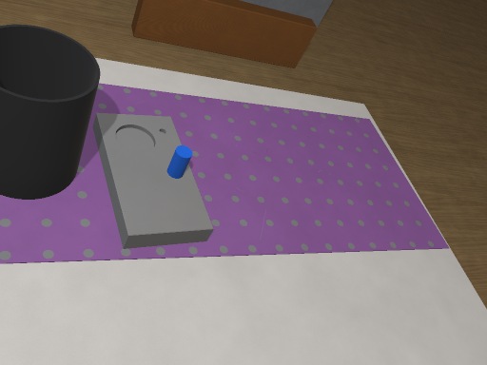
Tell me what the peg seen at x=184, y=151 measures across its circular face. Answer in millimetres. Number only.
15
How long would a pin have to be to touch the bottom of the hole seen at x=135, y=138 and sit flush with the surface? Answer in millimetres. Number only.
4
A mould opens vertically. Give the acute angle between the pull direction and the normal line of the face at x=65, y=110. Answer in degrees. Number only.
90
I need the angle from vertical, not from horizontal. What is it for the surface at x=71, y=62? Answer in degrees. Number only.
0
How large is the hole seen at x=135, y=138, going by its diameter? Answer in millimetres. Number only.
37
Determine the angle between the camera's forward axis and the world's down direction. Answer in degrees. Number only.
48
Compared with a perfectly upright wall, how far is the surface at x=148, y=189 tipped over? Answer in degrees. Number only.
90
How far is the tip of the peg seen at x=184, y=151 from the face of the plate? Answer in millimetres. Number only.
27
